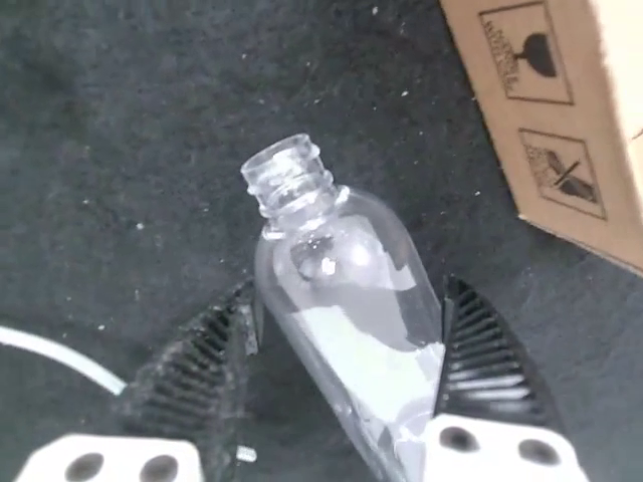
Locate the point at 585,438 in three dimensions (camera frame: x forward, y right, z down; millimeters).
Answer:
(200, 118, 89)

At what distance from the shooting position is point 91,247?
0.120 metres

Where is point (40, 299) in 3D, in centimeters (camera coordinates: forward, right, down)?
(12.2, -7.3, 1.7)

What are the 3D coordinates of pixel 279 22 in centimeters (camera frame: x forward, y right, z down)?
(11.4, -0.9, -5.3)

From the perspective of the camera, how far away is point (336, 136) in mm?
127

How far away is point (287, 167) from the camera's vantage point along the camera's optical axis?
108mm

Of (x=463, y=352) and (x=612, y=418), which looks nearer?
(x=463, y=352)

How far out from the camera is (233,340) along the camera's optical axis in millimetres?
107

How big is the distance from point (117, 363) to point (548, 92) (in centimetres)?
13.3

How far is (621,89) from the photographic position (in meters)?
0.085

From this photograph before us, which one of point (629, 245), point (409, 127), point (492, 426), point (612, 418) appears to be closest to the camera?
point (492, 426)

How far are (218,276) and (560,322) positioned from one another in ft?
0.421

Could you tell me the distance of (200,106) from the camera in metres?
0.115

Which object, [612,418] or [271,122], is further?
[612,418]

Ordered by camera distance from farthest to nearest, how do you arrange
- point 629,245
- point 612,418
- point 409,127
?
point 612,418 → point 409,127 → point 629,245

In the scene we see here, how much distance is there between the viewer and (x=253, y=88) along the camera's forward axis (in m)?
0.117

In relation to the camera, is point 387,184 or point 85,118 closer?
point 85,118

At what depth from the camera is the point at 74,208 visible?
116 mm

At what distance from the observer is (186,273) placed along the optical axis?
0.424ft

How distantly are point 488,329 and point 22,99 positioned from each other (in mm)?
120

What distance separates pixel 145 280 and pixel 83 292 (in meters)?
0.016

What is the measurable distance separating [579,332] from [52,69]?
0.193 m

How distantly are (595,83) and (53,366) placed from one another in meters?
0.149
